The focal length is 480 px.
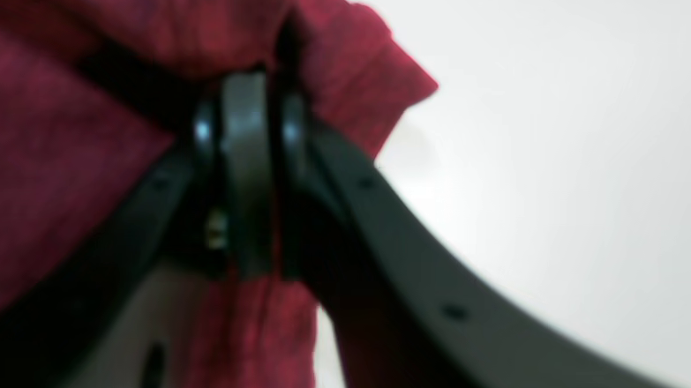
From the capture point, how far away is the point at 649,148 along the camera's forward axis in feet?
0.53

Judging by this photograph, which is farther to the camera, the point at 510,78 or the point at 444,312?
the point at 510,78

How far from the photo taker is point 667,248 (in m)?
0.17

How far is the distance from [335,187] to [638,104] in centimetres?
11.8

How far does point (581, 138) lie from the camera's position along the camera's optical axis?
5.98 inches

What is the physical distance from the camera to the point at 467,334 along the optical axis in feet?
0.19

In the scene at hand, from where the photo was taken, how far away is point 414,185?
0.13 metres

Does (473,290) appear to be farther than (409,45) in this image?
No

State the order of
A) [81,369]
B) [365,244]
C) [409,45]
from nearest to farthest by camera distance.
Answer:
1. [81,369]
2. [365,244]
3. [409,45]

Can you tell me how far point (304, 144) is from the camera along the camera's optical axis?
94 mm

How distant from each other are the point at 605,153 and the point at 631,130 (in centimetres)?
1.1

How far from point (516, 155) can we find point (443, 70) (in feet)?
0.11

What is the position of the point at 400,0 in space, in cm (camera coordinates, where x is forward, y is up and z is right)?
(12.4, 5.0, 1.4)

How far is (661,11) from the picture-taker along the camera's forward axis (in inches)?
6.15

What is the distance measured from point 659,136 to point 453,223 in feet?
0.24

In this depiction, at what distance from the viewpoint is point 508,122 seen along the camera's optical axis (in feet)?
0.47

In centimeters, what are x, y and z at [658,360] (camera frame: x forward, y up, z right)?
(17.9, -5.3, 9.9)

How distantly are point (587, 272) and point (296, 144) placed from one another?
0.11m

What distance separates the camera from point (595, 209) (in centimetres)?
15.8

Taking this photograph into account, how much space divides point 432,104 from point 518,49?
3.0 centimetres

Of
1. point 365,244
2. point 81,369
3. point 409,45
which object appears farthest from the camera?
point 409,45

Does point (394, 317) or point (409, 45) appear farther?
point (409, 45)

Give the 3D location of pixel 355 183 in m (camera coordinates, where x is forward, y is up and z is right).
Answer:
(0.085, 0.002, 0.001)
